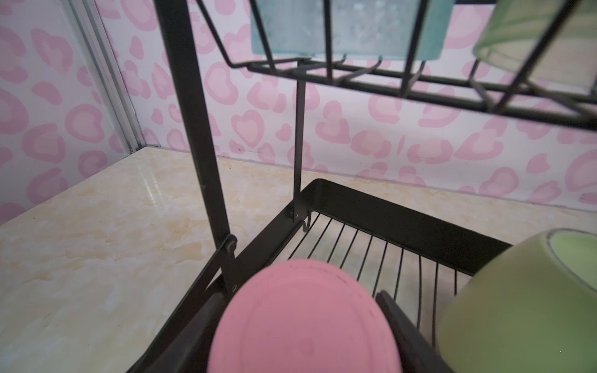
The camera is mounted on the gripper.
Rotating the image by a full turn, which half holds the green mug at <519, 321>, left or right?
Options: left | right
right
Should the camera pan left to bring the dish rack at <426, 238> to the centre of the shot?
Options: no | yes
no
